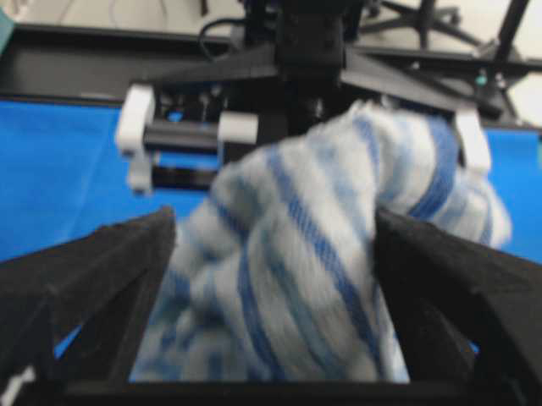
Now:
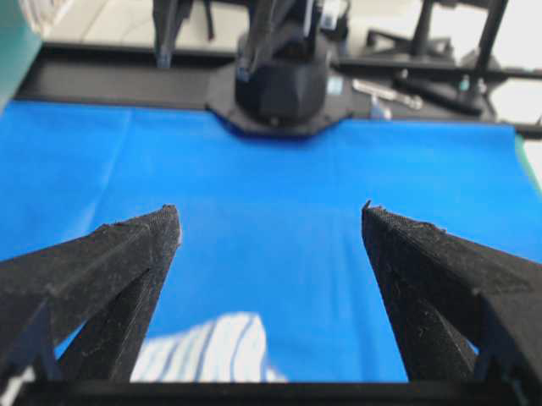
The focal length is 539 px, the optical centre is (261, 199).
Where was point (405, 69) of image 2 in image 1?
[417, 61]
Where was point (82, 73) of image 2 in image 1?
[59, 62]
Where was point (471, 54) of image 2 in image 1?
[490, 44]
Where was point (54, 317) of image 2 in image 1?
on the gripper
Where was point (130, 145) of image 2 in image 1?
[110, 152]
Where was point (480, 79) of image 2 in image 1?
[499, 73]
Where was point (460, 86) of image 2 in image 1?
[476, 80]
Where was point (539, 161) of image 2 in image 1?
out of view
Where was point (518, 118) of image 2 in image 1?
[539, 119]
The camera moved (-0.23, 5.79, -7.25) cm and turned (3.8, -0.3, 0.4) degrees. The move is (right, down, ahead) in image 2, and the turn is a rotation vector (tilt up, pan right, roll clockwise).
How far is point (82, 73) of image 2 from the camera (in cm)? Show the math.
Match in image 1: (59, 62)
Lens distortion: small
Without the rotation = (59, 62) rotated by (-3.8, 0.3, -0.4) degrees = (64, 101)
Shift in y = 101 - 73 = 28 px
Pixels from centre = 101 - 199 = -98 px
Depth = (focal length * move down - pixels from centre * move ahead) / shift = (539 * 5.79 - (-98) * (-7.25)) / 28 = (3120.81 - 710.5) / 28 = 2410.31 / 28 = 86.1 cm
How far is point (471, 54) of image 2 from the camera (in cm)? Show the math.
Match in image 1: (490, 44)
Lens distortion: small
Without the rotation = (490, 44) rotated by (-3.8, 0.3, -0.4) degrees = (489, 80)
Shift in y = 80 - 54 = 26 px
Pixels from centre = 80 - 199 = -119 px
Depth = (focal length * move down - pixels from centre * move ahead) / shift = (539 * 5.79 - (-119) * (-7.25)) / 26 = (3120.81 - 862.75) / 26 = 2258.06 / 26 = 86.8 cm
